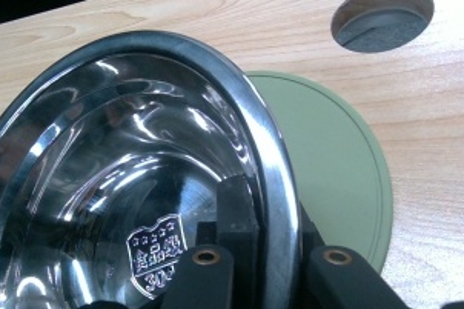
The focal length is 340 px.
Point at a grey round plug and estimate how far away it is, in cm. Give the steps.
Position in the image: (380, 23)
Endpoints: (331, 26), (426, 26)
Apparent size = 426 - 331 = 95 px
Physical size ≈ 4.9 cm
Distance from the camera = focal length * physical size / apparent size = 340 * 4.9 / 95 = 17.5 cm
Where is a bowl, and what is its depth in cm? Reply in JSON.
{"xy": [105, 223], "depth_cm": 18.0}
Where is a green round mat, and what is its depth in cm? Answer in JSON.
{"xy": [334, 176], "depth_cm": 14.7}
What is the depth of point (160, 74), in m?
0.14
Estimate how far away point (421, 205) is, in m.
0.13
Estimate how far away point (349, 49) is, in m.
0.18
